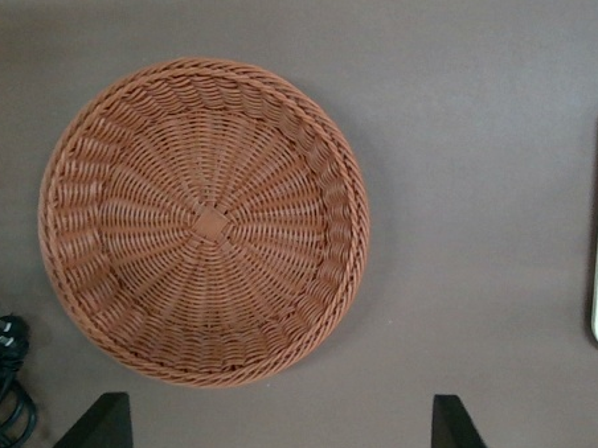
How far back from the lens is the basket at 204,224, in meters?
0.498 meters
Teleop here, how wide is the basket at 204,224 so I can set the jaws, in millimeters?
291 millimeters
